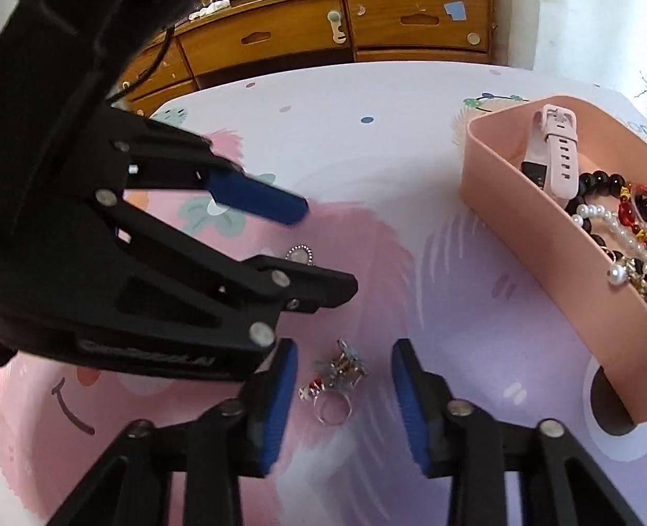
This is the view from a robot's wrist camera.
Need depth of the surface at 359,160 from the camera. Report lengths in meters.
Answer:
0.214 meters
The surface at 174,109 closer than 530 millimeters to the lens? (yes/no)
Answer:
Yes
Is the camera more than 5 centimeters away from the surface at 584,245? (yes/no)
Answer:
Yes
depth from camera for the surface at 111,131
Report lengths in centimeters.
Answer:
9.9 centimeters
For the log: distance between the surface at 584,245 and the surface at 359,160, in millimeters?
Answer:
157 millimeters
